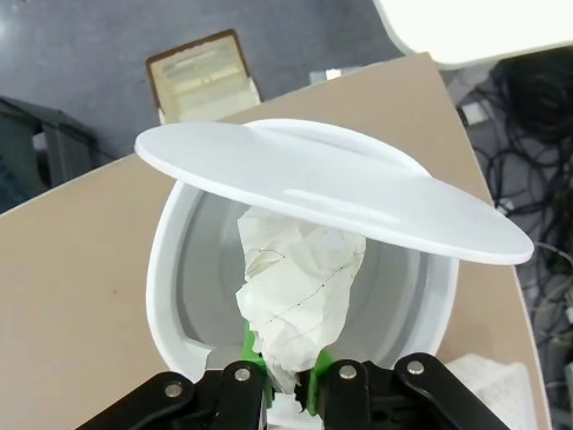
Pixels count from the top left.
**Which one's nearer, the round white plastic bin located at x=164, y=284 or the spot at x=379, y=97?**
the round white plastic bin located at x=164, y=284

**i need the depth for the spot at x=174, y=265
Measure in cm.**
18.4 centimetres

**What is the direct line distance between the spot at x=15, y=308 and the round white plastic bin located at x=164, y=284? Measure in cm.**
23.3 centimetres

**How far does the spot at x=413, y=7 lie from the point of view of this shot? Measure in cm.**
32.6 centimetres

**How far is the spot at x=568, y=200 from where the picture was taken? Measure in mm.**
1156 millimetres

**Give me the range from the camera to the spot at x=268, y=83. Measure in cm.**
123.1 centimetres

